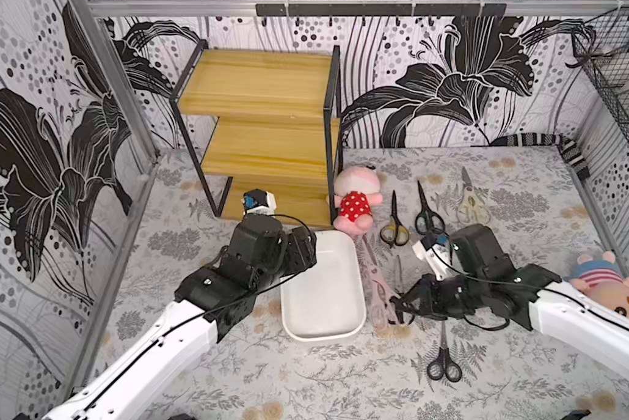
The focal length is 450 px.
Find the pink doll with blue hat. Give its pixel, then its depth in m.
(602, 280), 0.913 m
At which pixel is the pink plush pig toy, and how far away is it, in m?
(356, 189), 1.075 m
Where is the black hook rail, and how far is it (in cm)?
(262, 9), 91.9 cm
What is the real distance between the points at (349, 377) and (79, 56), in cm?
85.9
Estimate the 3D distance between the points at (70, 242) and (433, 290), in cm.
73.5
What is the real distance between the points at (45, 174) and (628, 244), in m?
1.26
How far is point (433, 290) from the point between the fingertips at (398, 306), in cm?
10.7
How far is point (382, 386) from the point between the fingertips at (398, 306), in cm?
16.4
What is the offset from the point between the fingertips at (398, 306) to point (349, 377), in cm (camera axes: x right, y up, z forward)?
-8.9, -14.7, 4.4
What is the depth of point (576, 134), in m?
1.23
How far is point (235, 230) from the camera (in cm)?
58.7
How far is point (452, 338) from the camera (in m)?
0.90
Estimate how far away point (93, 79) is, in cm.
98.9
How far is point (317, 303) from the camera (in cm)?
93.6
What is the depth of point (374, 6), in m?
0.94
